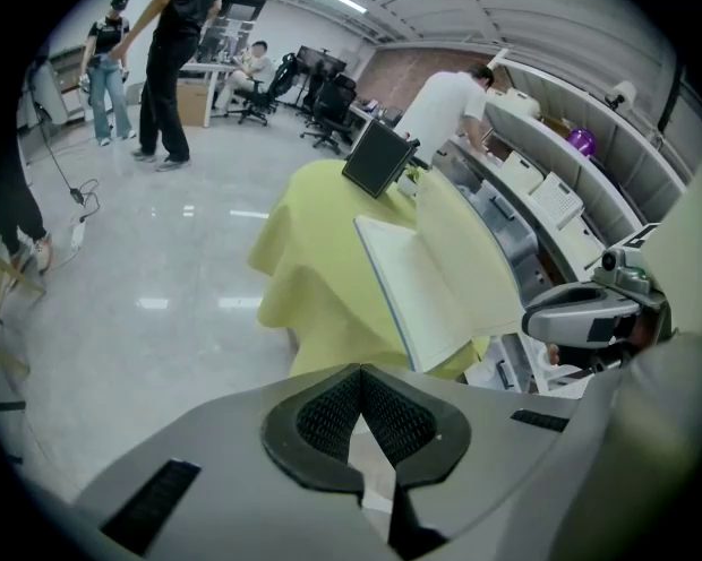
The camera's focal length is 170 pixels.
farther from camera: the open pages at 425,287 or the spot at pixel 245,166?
The spot at pixel 245,166 sits farther back.

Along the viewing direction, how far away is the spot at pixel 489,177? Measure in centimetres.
About 87.5 cm.

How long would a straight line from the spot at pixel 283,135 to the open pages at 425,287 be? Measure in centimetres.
The distance is about 297.6 cm.

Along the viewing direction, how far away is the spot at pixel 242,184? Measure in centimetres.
Approximately 110.2 cm.

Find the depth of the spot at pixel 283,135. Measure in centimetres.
About 197.7 cm.

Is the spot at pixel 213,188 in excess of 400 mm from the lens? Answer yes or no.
Yes.

